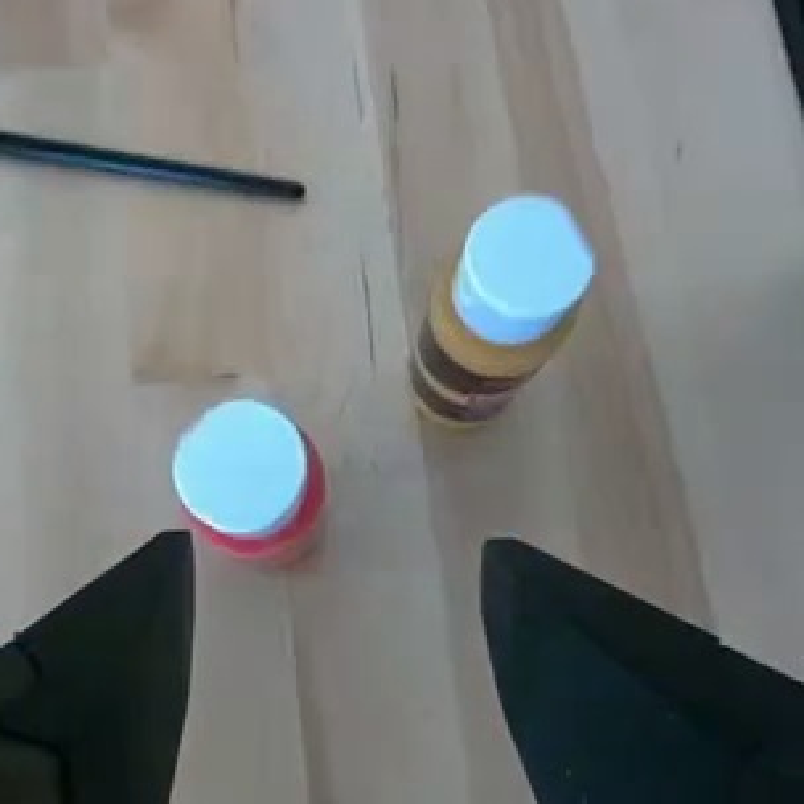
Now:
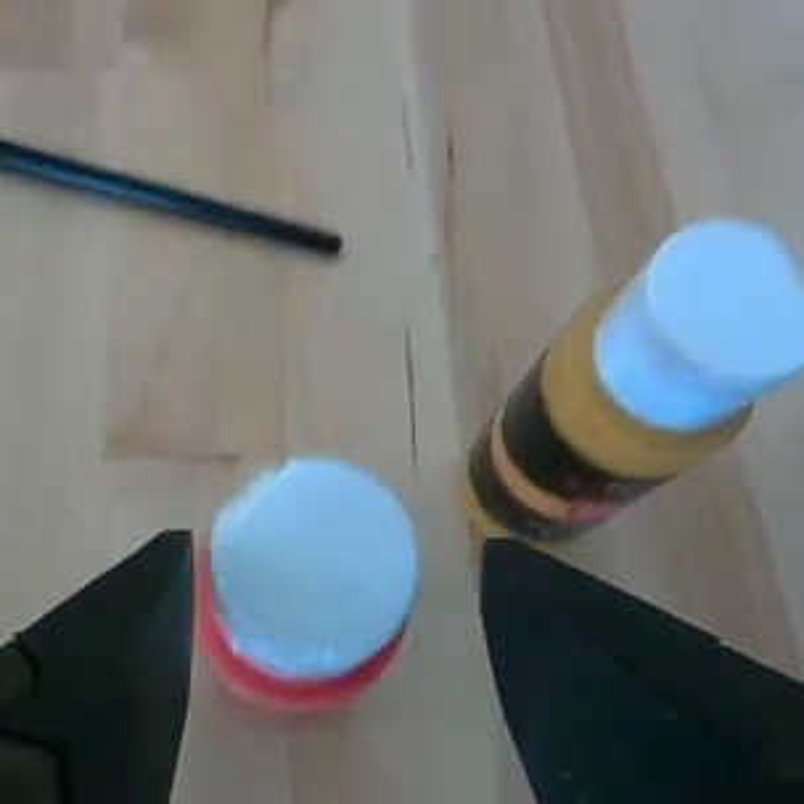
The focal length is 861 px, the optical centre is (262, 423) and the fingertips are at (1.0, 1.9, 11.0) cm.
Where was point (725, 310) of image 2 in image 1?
[529, 265]
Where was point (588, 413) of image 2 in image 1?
[457, 338]
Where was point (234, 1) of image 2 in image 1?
out of view
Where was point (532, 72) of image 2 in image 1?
[465, 13]
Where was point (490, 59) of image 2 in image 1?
[428, 6]
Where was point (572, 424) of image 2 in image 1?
[450, 345]
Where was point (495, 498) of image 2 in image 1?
[426, 391]
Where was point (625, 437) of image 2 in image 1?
[484, 353]
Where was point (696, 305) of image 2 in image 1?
[509, 264]
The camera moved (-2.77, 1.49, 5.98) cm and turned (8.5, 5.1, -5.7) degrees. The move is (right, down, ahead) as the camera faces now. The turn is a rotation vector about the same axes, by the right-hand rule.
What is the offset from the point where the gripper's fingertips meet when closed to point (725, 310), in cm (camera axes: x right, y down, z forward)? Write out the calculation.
Match in image 1: (529, 265)
Lens distortion: small
Corrected for the turn = (529, 265) rotated by (-8.5, -5.1, 5.7) degrees = (452, 419)
Parallax in x = 452 - 725 = -273 px
Pixels from centre = 452 - 262 = 190 px
Depth = (focal length * move right - pixels from centre * move ahead) / parallax = (861 * (-2.77) - 190 * 5.98) / (-273) = (-2384.97 - 1136.2) / (-273) = -3521.17 / (-273) = 12.9 cm
Right of the camera = (x - centre x) * depth / focal length = (725 - 262) * 12.9 / 861 = 6.9 cm
Down from the camera = (y - centre y) * depth / focal length = (310 - 423) * 12.9 / 861 = -1.7 cm
Offset = (right, down, depth) - fingertips = (6.9, -1.7, 12.9) - (1.0, 1.9, 11.0) = (5.9, -3.6, 1.9) cm
If I closed now, would that point be between the fingertips? no
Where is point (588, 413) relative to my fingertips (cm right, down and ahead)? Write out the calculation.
Match in image 1: (457, 338)
Lens distortion: small
Corrected for the turn = (457, 338) rotated by (-8.5, -5.1, 5.7) degrees = (378, 482)
Parallax in x = 378 - 588 = -210 px
Pixels from centre = 378 - 262 = 116 px
Depth = (focal length * move right - pixels from centre * move ahead) / parallax = (861 * (-2.77) - 116 * 5.98) / (-210) = (-2384.97 - 693.68) / (-210) = -3078.65 / (-210) = 14.7 cm
Right of the camera = (x - centre x) * depth / focal length = (588 - 262) * 14.7 / 861 = 5.6 cm
Down from the camera = (y - centre y) * depth / focal length = (413 - 423) * 14.7 / 861 = -0.2 cm
Offset = (right, down, depth) - fingertips = (5.6, -0.2, 14.7) - (1.0, 1.9, 11.0) = (4.6, -2.1, 3.7) cm
If I closed now, would that point be between the fingertips? no
